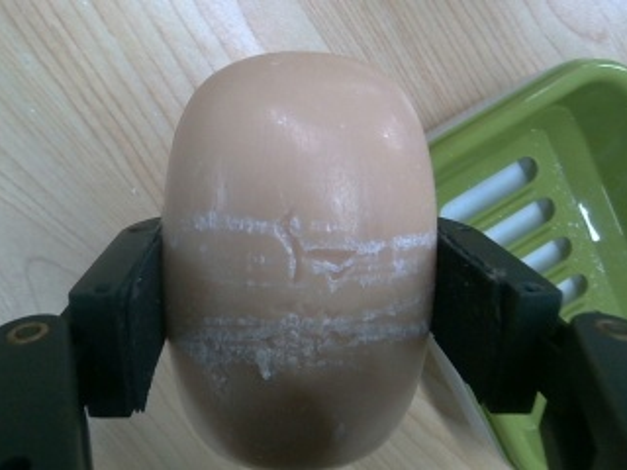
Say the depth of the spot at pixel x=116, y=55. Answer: 13.9 centimeters
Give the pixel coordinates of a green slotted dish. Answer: x=580, y=214
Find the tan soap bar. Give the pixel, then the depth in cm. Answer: x=298, y=255, 7.4 centimeters
